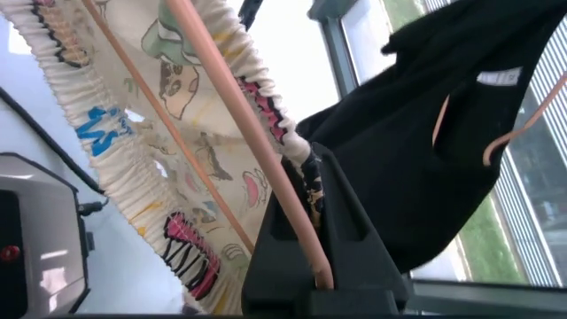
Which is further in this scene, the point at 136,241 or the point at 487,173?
the point at 136,241

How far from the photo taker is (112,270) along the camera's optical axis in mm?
921

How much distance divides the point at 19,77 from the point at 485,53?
4.219 ft

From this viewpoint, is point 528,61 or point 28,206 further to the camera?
point 28,206

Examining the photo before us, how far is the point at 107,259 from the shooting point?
91.7 centimetres

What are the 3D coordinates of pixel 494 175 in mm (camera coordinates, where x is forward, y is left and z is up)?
(422, -316, -22)

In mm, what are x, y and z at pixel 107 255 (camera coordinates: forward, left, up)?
(921, 567, -310)

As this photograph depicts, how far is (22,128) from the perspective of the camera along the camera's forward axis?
0.892 meters

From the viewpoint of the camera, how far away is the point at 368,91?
55.6cm

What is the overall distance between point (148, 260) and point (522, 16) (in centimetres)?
113.0

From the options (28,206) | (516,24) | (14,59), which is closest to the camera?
(516,24)

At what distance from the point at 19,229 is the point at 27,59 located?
0.656 m

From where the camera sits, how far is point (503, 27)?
0.385 meters

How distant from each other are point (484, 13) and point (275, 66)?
1177 mm

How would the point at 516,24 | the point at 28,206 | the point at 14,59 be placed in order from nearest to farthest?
the point at 516,24
the point at 28,206
the point at 14,59

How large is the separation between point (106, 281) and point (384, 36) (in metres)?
1.604

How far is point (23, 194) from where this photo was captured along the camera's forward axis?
66.7 centimetres

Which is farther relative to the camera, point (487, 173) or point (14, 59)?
point (14, 59)

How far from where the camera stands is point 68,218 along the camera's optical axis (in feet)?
2.313

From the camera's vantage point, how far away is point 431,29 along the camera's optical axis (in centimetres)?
47.9

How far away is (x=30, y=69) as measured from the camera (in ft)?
3.157

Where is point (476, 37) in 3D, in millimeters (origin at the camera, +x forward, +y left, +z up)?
(409, -280, 177)
